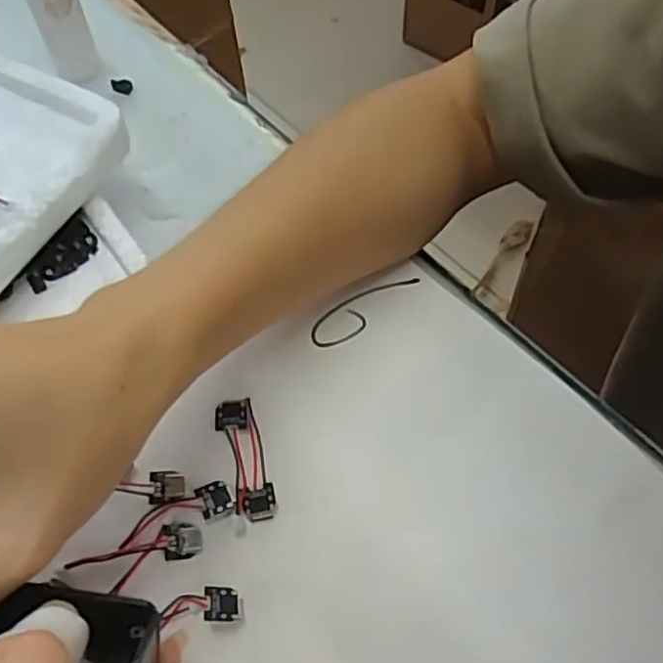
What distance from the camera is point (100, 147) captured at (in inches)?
11.50

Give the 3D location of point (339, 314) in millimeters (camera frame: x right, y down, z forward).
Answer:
(3, -5, 287)

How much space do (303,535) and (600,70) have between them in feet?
0.657

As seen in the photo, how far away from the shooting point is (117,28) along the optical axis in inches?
15.61

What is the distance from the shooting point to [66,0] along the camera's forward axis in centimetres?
34.7

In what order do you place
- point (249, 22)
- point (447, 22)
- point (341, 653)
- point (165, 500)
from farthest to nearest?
1. point (249, 22)
2. point (447, 22)
3. point (165, 500)
4. point (341, 653)

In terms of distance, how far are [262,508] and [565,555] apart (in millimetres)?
108

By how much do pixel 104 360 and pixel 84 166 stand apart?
0.145 m

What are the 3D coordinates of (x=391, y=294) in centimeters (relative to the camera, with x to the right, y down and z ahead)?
(2.5, -1.4, 29.6)

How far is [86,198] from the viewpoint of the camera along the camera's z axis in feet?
0.985

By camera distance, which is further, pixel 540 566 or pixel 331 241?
pixel 331 241

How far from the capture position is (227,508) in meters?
0.237

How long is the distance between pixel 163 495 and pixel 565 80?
0.709 feet

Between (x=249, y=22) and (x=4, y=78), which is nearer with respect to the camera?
(x=4, y=78)

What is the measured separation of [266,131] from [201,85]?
0.172ft

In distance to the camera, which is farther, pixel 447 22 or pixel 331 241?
pixel 447 22

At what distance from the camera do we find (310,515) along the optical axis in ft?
0.779

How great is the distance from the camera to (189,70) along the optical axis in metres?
0.388

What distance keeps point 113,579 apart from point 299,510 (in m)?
0.070

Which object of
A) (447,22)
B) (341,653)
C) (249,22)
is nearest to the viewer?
(341,653)

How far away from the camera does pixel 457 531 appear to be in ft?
0.761

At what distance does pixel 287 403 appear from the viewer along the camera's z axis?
0.860ft

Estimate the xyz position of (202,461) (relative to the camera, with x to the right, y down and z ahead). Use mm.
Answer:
(-49, 50, 247)
